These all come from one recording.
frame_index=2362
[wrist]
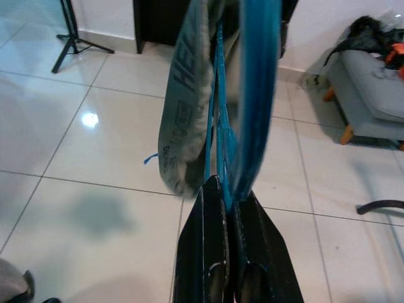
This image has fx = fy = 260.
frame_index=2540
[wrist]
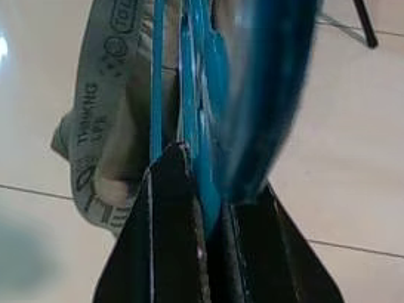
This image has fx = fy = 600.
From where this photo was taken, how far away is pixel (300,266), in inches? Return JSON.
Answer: {"value_in": 2.9}
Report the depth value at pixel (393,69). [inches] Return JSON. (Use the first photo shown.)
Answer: {"value_in": 42.2}
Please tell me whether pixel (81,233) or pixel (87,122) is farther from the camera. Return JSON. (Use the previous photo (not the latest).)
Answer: {"value": "pixel (87,122)"}
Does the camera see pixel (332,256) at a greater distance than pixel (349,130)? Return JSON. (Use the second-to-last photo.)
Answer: {"value": false}
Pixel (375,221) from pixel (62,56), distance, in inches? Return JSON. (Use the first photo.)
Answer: {"value_in": 62.5}
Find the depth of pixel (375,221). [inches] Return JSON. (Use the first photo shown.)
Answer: {"value_in": 40.1}
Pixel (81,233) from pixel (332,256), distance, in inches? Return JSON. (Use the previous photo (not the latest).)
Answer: {"value_in": 34.8}
